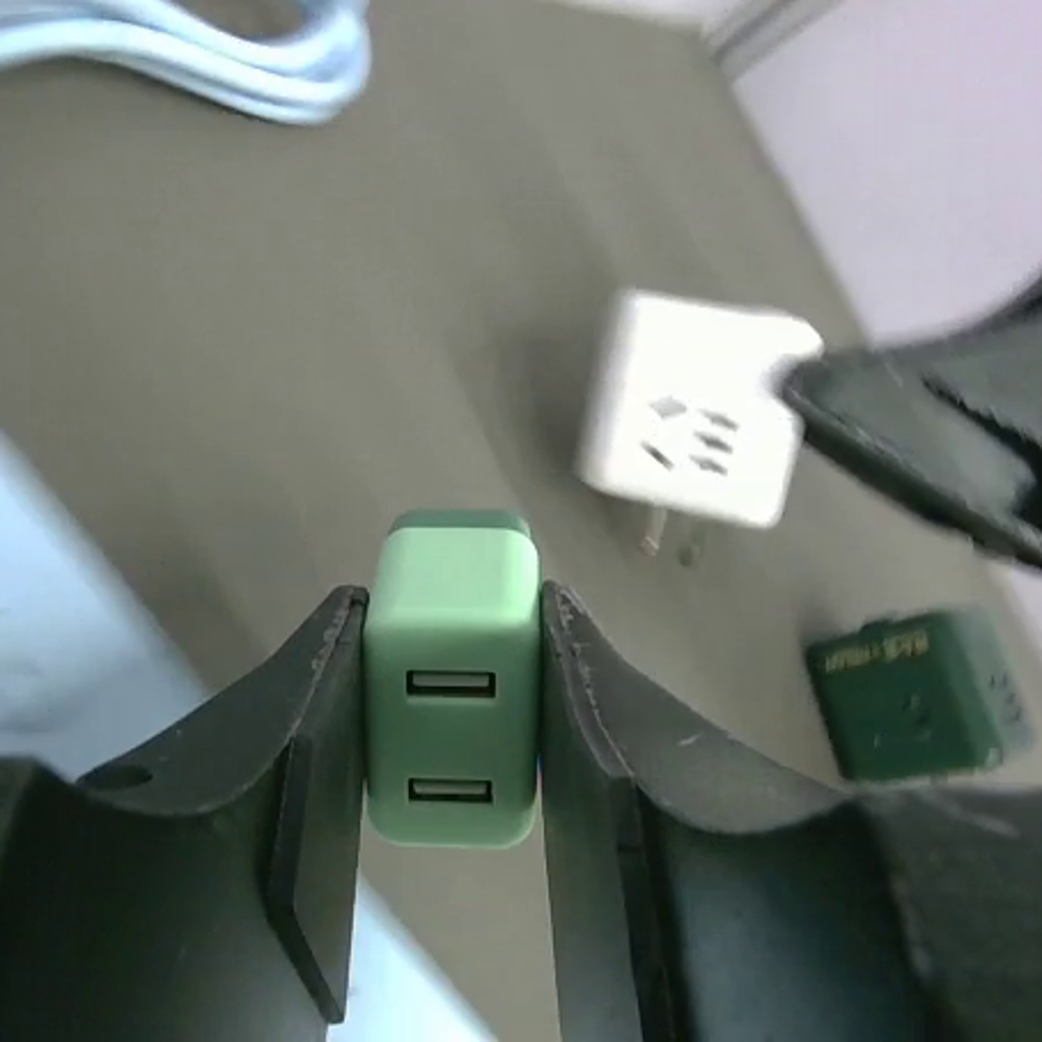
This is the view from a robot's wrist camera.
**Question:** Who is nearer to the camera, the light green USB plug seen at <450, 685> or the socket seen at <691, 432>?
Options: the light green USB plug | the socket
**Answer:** the light green USB plug

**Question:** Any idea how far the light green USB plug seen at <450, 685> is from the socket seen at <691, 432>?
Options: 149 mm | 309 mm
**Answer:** 149 mm

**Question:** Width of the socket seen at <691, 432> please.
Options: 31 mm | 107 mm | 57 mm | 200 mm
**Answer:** 57 mm

